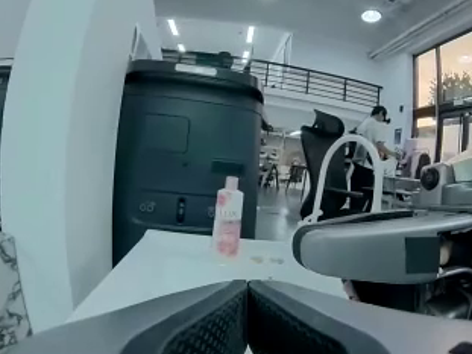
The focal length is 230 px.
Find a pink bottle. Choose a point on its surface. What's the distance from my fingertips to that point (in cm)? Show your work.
Where the fingertips would meet: at (259, 273), depth ≈ 11.0 cm
Pink bottle: at (228, 214), depth ≈ 56.6 cm
Ahead = object depth − fingertip depth = 56.6 − 11.0 = 45.6 cm
Right of the fingertips ≈ -4.5 cm
Down from the fingertips ≈ 6.3 cm
Straight-line distance = √(ahead² + right² + down²) = √(45.6² + (-4.5)² + 6.3²) = 46.3 cm
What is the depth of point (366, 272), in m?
0.107
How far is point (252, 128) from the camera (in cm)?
82.5
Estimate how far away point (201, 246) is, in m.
0.607
